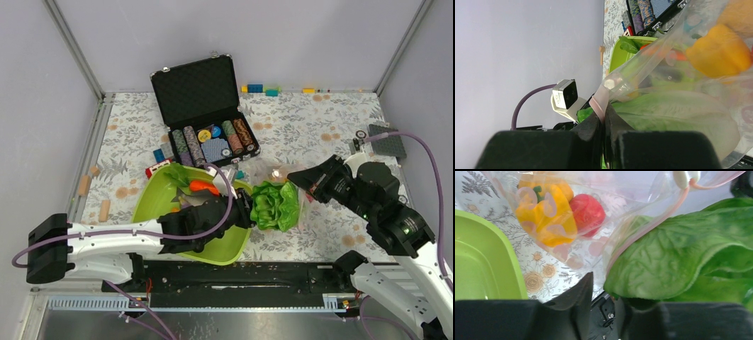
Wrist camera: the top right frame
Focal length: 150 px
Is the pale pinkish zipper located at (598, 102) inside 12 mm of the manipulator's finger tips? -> No
